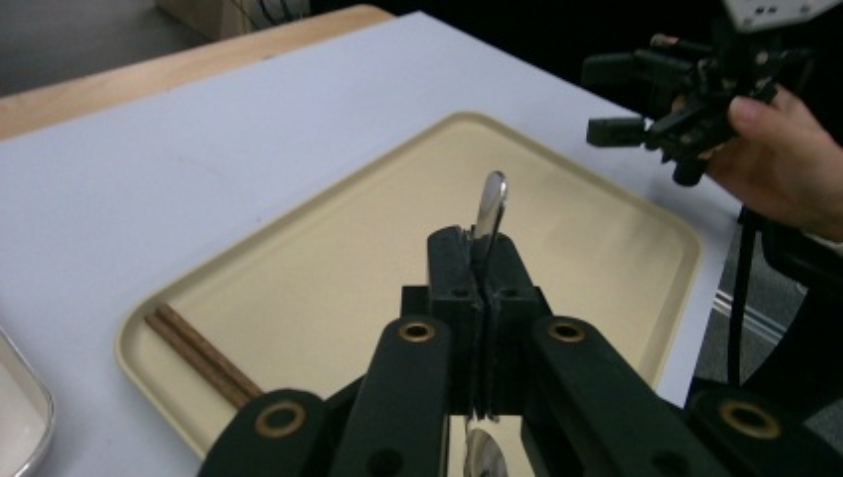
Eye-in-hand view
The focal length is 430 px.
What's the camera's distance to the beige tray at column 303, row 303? 274 millimeters, roughly.
